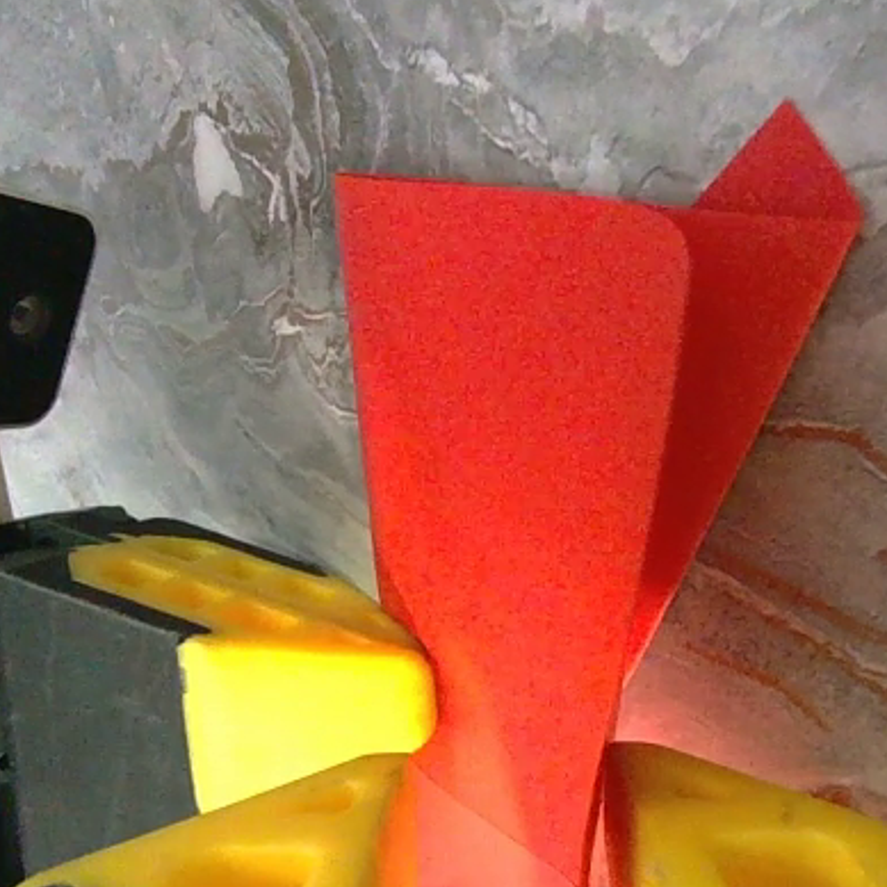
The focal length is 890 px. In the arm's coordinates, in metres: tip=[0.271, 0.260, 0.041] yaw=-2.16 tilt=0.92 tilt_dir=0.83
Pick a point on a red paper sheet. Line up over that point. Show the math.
Red paper sheet: at (573, 361)
Going straight down, the gripper lands at: (674, 702)
Offset right in the image ~ -0.013 m
Offset up in the image ~ 0.041 m
Image right, in the arm's axes = (cos(yaw), sin(yaw)) = (cos(-2.16), sin(-2.16)) = (-0.556, -0.831)
Image up, in the arm's axes = (-sin(yaw), cos(yaw)) = (0.831, -0.556)
Move = offset right * image right + offset up * image up = -0.013 * (-0.556, -0.831) + 0.041 * (0.831, -0.556) = (0.041, -0.012) m
Target = tip + move = (0.271, 0.260) + (0.041, -0.012) = (0.312, 0.248) m
Length of the move = sqrt(0.041**2 + (-0.012)**2) = 0.043 m
Lined up to begin with (within 0.02 m)? 0.043 >= 0.02, so no
